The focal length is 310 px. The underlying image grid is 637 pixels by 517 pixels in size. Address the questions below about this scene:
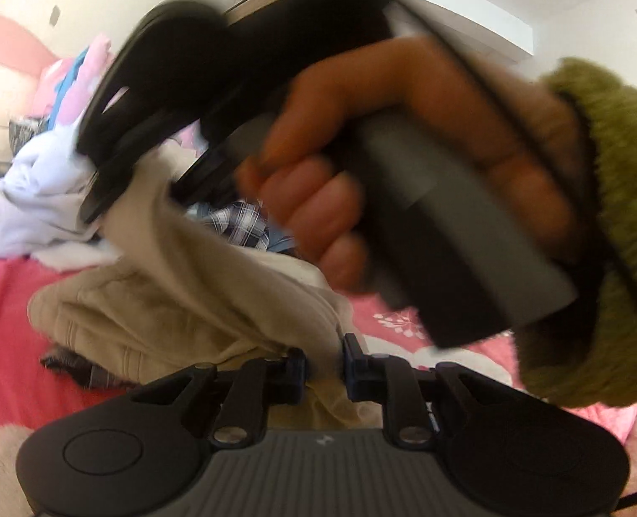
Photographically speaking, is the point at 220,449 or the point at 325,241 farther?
the point at 325,241

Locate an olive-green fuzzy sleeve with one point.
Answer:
[632, 193]

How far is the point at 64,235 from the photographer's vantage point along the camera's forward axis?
318 mm

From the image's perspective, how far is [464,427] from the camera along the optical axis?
58 millimetres

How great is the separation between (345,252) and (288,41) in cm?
8.2

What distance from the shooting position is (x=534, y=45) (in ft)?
6.208

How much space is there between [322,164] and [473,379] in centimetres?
8.2

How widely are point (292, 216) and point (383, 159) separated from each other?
0.035 meters

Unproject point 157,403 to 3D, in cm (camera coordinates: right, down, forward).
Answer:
(-4.5, 4.0, 7.1)

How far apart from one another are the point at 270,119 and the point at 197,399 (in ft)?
0.344

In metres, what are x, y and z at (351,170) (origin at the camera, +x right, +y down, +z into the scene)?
(0.010, -0.028, 0.096)

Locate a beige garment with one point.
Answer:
[174,285]

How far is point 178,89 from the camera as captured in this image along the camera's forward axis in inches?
4.13

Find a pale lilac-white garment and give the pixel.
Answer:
(32, 201)

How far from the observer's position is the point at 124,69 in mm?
90

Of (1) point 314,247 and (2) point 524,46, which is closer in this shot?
(1) point 314,247

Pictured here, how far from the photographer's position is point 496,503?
0.117 ft

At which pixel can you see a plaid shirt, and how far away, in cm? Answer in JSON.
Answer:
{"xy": [241, 227], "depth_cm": 44.1}

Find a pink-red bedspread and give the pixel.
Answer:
(11, 319)

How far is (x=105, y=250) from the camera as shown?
1.133ft

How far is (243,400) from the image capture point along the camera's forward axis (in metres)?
0.074

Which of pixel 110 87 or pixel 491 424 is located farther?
pixel 110 87
